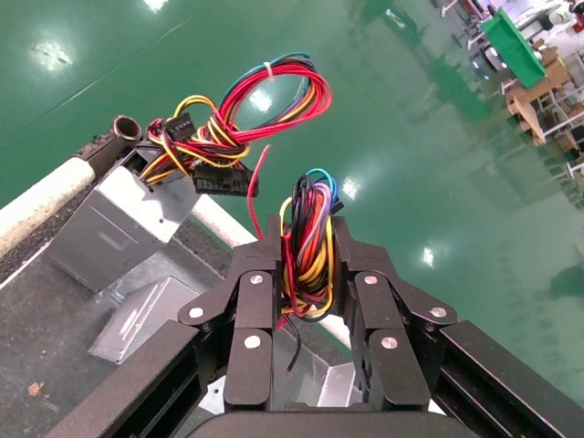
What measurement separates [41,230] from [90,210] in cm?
5.5

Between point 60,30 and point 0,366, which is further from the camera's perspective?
point 60,30

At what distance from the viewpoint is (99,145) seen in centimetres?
38.3

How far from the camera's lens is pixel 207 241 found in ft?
1.59

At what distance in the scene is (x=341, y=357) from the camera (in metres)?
0.54

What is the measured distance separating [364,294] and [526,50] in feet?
17.07

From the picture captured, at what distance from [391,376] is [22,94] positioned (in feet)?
5.05

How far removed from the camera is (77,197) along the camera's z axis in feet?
1.21

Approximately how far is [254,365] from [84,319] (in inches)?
13.95

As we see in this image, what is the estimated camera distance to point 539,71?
440.7cm

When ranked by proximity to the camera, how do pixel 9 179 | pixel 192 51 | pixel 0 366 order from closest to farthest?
pixel 0 366 < pixel 9 179 < pixel 192 51

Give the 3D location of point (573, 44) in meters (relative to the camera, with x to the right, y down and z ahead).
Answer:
(3.564, -2.215, 5.128)

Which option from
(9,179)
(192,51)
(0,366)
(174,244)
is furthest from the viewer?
(192,51)

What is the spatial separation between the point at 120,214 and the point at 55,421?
0.18 meters

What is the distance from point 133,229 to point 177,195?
5.2 cm

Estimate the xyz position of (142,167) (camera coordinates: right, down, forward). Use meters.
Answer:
(-0.138, -0.048, 0.365)

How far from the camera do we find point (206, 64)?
1.87m

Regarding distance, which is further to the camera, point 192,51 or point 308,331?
point 192,51

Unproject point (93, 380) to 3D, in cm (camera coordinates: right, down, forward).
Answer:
(-18.3, 15.0, 35.8)

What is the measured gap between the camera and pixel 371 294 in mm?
108

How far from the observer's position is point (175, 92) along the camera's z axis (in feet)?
5.49

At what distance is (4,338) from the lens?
0.33 meters

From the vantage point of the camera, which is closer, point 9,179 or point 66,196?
point 66,196
